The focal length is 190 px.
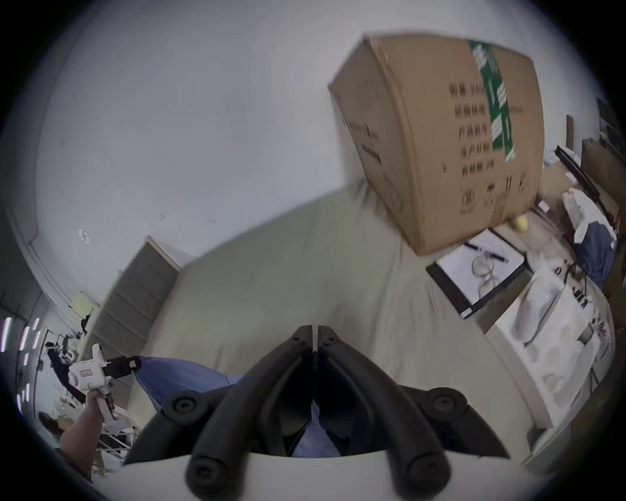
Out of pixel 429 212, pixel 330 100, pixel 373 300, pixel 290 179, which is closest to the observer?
pixel 429 212

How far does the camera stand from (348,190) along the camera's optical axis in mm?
892

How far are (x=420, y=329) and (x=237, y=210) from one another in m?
1.035

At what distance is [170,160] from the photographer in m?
0.763

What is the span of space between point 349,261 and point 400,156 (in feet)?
1.076

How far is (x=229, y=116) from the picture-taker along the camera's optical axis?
67.7 centimetres

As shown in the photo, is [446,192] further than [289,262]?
No

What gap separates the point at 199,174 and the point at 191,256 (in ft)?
2.166

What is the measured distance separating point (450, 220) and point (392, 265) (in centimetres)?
19.4

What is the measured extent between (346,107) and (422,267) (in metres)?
0.614

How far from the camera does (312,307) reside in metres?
0.487

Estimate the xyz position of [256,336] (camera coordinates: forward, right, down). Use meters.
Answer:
(0.489, -0.165, 0.250)

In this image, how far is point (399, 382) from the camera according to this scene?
10.57 inches

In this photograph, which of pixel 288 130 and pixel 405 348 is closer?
pixel 405 348

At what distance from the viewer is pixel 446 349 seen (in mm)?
267

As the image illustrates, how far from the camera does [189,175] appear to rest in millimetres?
842

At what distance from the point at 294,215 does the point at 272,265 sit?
13.09 inches

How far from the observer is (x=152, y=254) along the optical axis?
3.452 feet

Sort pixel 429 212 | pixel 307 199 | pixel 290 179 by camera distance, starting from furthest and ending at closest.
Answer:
pixel 307 199 → pixel 290 179 → pixel 429 212

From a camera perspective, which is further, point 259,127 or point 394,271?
point 259,127

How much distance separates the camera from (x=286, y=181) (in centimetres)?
92.3

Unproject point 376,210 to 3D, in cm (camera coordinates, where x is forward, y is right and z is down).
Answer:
(66.9, 24.2, -15.3)

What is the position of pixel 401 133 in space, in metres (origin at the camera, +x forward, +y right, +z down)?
(0.263, 0.158, -0.208)
